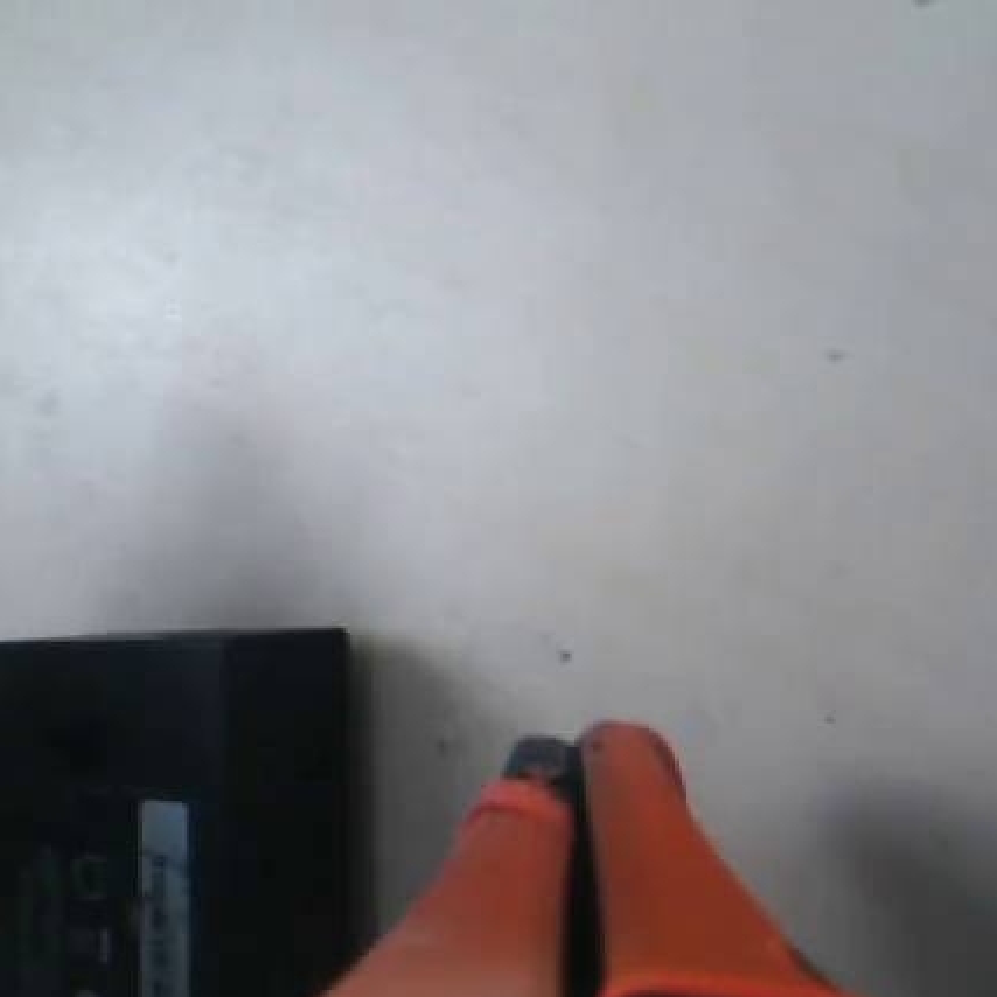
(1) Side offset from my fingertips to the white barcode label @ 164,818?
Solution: 5.2 centimeters left, more or less.
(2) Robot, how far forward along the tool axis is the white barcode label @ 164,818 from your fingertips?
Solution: 2.0 centimeters.
